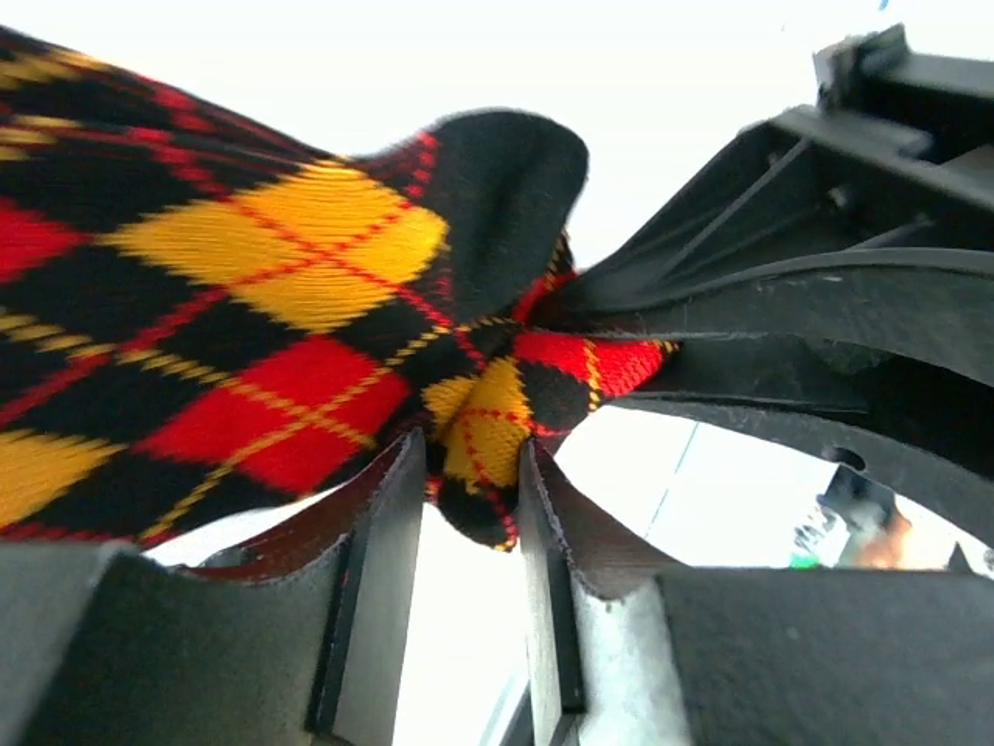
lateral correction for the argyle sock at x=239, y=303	left
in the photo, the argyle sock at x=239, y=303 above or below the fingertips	above
